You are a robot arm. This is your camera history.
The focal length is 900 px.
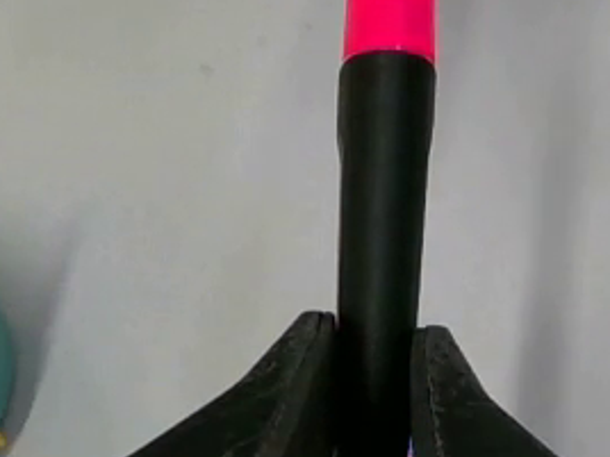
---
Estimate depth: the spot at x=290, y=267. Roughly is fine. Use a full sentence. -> Along the camera's viewing axis, the spot at x=290, y=267 is 454 millimetres out.
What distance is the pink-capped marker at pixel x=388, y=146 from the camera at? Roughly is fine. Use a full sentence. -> Seen from the camera, the pink-capped marker at pixel x=388, y=146 lies at a depth of 146 millimetres.
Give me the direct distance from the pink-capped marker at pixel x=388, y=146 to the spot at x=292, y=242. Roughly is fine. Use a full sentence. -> The segment joining the pink-capped marker at pixel x=388, y=146 and the spot at x=292, y=242 has a length of 317 millimetres.
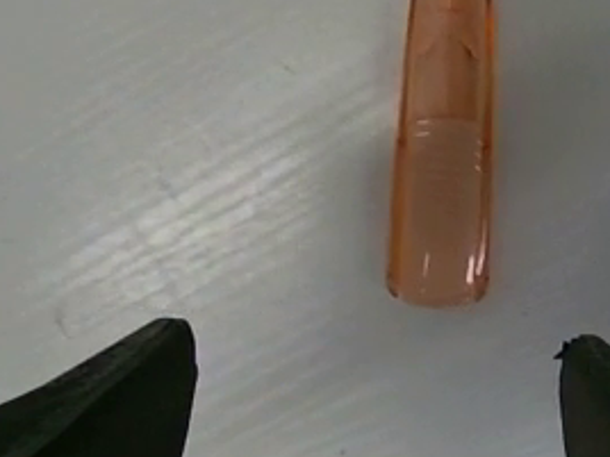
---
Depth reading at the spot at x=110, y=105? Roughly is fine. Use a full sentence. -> From where the picture was taken, the spot at x=110, y=105 is about 246 millimetres away.
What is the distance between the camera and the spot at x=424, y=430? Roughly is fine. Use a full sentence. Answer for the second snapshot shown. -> The spot at x=424, y=430 is at a depth of 246 millimetres.
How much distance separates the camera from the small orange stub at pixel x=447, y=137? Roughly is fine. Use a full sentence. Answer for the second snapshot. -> From the lens, the small orange stub at pixel x=447, y=137 is about 222 millimetres away.
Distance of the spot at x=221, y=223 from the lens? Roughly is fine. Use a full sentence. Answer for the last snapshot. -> The image puts the spot at x=221, y=223 at a depth of 246 millimetres.
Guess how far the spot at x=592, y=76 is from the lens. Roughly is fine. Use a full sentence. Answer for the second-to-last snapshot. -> From the lens, the spot at x=592, y=76 is about 474 millimetres away.
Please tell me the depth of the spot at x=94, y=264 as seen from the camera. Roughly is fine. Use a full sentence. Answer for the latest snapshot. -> From where the picture was taken, the spot at x=94, y=264 is about 254 millimetres away.
